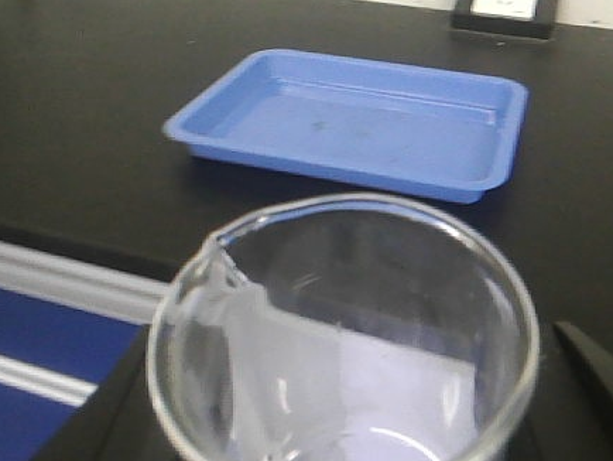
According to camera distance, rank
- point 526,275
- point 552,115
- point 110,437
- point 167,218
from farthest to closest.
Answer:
point 552,115, point 167,218, point 526,275, point 110,437

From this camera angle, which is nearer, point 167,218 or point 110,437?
point 110,437

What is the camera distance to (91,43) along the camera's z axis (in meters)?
0.96

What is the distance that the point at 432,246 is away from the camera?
0.12 metres

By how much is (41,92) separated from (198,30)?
0.875ft

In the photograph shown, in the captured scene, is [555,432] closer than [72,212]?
Yes

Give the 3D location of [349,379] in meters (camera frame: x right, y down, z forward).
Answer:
(0.008, 0.027, 0.131)

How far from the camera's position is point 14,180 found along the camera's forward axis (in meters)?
0.66

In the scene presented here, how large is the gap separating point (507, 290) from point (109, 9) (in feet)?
3.58

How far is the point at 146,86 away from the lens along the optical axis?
2.733ft

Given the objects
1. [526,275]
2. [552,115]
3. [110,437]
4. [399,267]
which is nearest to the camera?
[110,437]

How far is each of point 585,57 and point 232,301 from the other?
918 mm

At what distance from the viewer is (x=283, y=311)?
124 mm

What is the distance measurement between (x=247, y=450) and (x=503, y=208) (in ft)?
1.72

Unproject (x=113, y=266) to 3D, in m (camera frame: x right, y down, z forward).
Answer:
(-0.153, 0.028, 0.577)

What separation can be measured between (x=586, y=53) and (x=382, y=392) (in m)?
0.92

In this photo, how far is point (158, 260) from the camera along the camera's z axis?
55.5 cm

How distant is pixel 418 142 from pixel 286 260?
614 millimetres

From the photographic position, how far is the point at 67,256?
59.3 centimetres

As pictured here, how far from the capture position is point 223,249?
0.12 meters

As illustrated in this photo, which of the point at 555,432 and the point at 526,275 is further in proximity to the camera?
the point at 526,275

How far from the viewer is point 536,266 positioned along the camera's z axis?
0.54 metres

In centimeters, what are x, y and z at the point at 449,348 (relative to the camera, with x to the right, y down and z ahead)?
(2.5, 2.0, 12.2)
